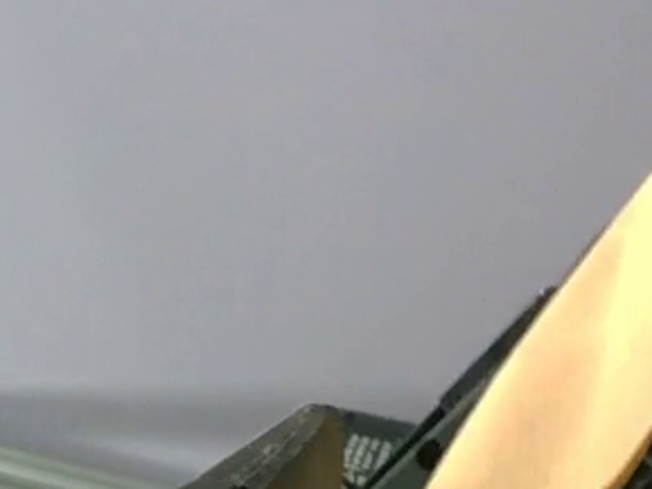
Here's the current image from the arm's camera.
1. The point at (587, 433) further away than the point at (186, 19)? (Y/N)
N
2. The point at (28, 199) further away than the point at (520, 411)? (Y/N)
Y
3. The point at (335, 113) is how far from the camera? Answer in a sentence.
The range from the camera to the point at (335, 113) is 73.8 cm.
4. I need to know: is the point at (217, 235) over 100 cm from the camera? (Y/N)
N
5. I want to know how far the point at (348, 192) is from the camera. Answer in a sentence.
In camera coordinates, the point at (348, 192) has a depth of 75.5 cm.
6. Next, the distance between the point at (587, 433) and the point at (217, 235). Answer in a sentence.
The real-world distance between the point at (587, 433) and the point at (217, 235) is approximately 67.2 cm.
